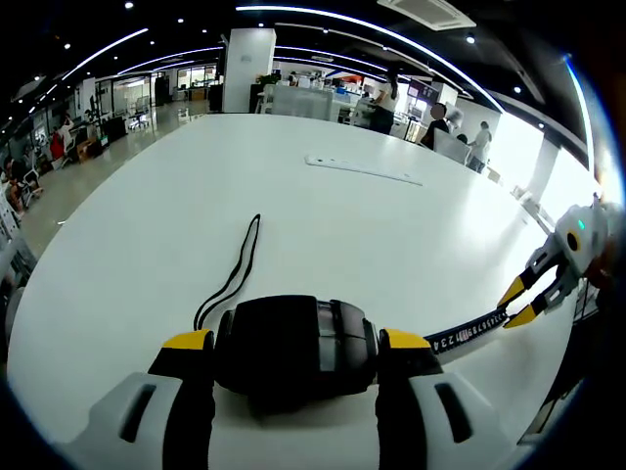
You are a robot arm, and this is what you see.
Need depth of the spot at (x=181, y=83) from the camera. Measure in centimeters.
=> About 401.2 cm.
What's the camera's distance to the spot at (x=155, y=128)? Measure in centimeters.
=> About 296.7 cm.
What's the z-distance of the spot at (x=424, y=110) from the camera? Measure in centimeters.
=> About 263.8 cm.
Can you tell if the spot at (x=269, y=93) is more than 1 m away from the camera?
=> Yes.
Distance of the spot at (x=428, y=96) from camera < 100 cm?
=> No.
